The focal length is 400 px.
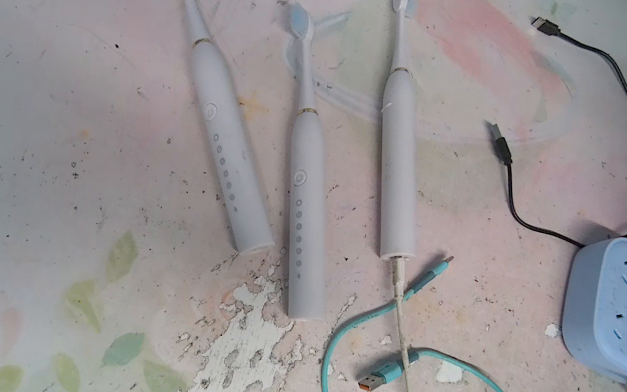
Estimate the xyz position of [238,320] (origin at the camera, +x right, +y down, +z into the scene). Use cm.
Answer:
(-4.9, 7.6, 25.0)

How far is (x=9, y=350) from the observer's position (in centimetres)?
20.5

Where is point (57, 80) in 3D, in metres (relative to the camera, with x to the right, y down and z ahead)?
(-0.164, -0.067, 0.261)

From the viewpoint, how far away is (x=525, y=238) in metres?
0.341

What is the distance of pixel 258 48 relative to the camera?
315mm

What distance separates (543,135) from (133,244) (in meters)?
0.349

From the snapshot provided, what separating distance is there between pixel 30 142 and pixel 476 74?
13.49 inches

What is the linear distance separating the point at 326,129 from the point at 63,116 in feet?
0.579

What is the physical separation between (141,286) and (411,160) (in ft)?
0.654

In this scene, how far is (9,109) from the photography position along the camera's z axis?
9.71 inches

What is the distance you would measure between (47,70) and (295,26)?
0.547ft

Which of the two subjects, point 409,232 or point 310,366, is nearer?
point 310,366

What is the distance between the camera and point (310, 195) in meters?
0.269

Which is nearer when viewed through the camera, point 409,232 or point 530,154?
point 409,232

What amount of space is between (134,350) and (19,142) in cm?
13.8

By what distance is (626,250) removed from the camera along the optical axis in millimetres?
324

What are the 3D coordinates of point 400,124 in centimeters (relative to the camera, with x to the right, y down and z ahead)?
(6.1, -4.5, 30.8)

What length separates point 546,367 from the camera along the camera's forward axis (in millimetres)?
311

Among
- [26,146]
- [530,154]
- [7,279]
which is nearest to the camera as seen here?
[7,279]

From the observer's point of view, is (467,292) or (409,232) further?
(467,292)

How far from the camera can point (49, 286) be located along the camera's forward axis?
22.2 cm

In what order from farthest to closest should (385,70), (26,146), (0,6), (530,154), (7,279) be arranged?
(530,154)
(385,70)
(0,6)
(26,146)
(7,279)

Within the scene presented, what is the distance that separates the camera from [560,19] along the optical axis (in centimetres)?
42.9
